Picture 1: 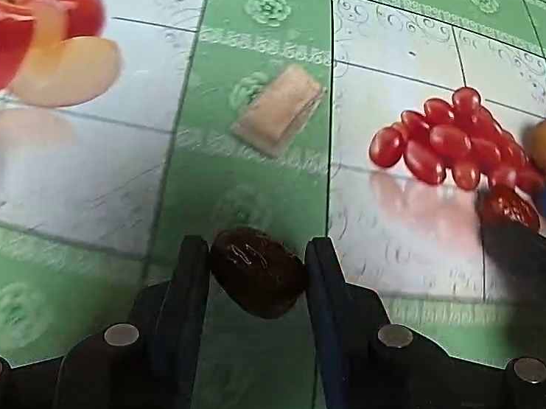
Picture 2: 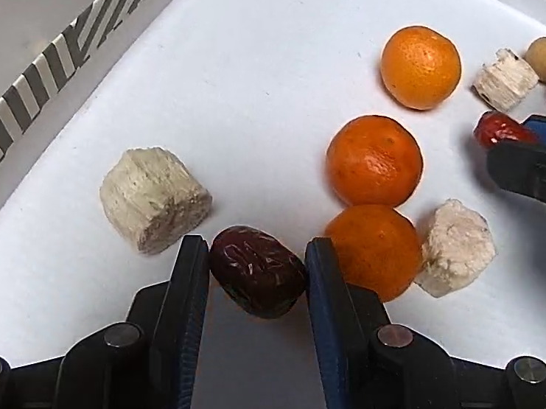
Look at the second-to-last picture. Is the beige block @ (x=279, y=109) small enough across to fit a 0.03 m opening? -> Yes.
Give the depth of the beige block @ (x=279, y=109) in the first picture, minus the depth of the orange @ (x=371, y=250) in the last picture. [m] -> 0.027 m.
